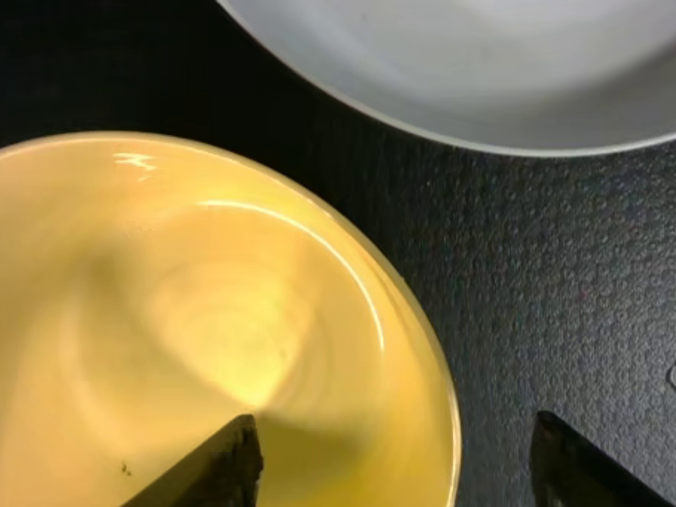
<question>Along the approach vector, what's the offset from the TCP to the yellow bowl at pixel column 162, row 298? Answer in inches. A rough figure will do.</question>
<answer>2 inches.</answer>
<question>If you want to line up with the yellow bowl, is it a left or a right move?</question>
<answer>Left.</answer>
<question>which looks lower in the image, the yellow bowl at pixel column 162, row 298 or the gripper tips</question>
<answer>The gripper tips.</answer>
